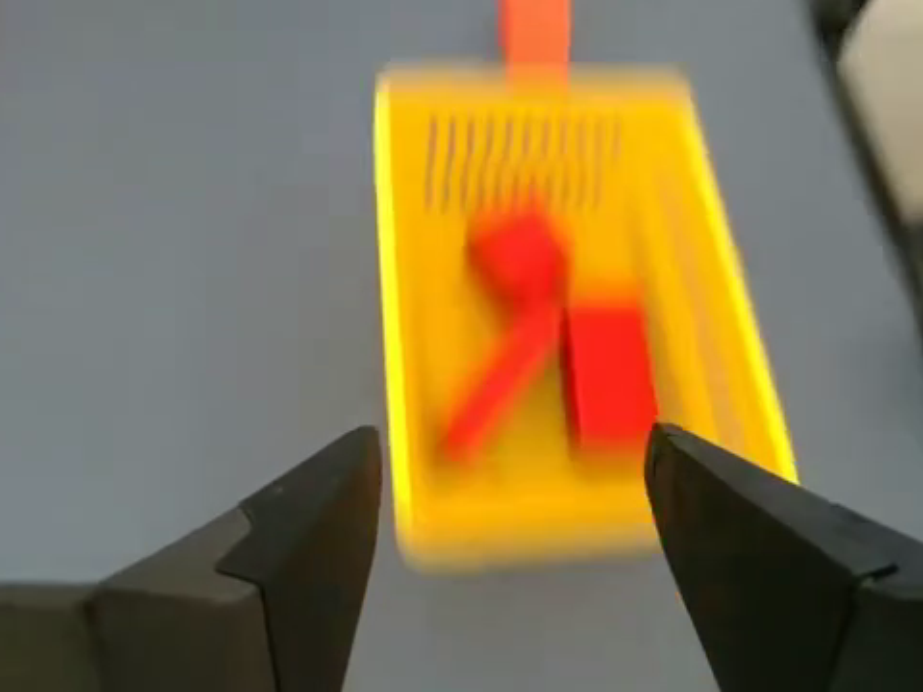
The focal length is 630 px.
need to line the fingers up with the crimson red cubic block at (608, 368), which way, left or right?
Hmm, right.
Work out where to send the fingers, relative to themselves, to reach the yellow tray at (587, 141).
0.038 meters right, 0.050 meters up and 0.148 meters forward to get there.
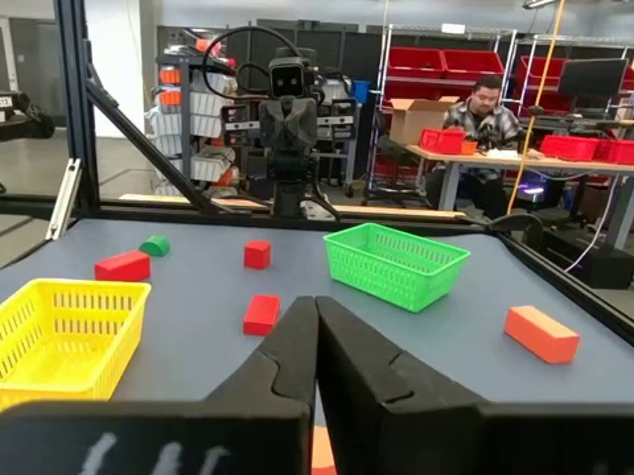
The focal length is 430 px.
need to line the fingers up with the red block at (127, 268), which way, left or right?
Hmm, left.
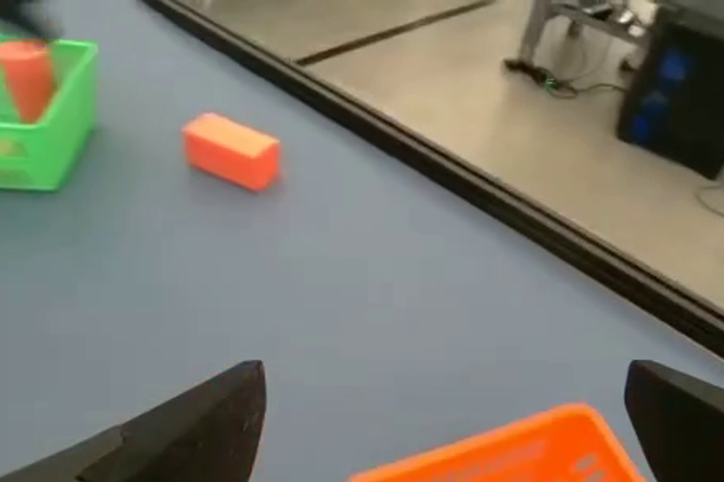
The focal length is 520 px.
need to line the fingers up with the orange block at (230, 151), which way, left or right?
Hmm, left.
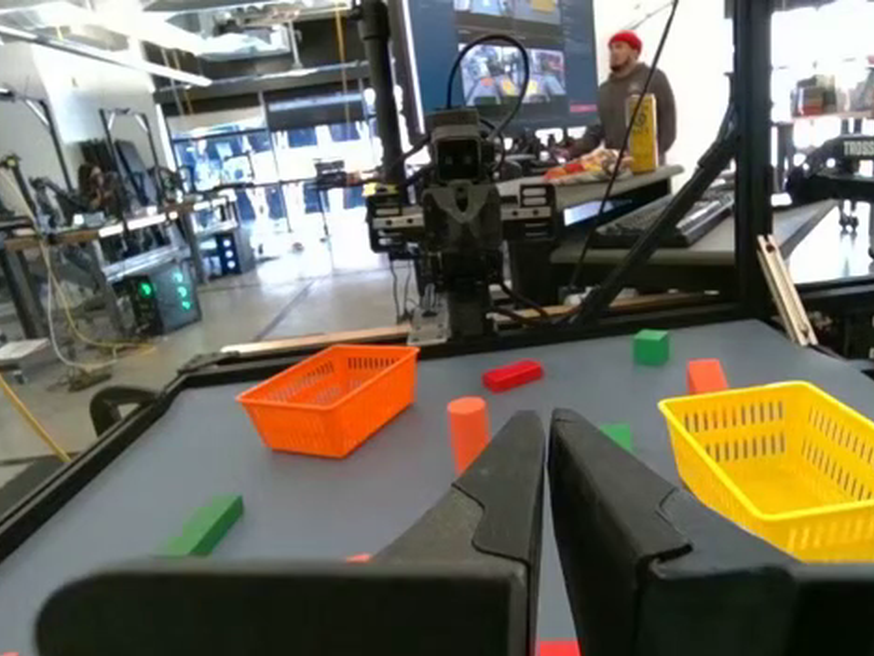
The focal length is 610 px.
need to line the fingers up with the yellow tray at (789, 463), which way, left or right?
Hmm, right.
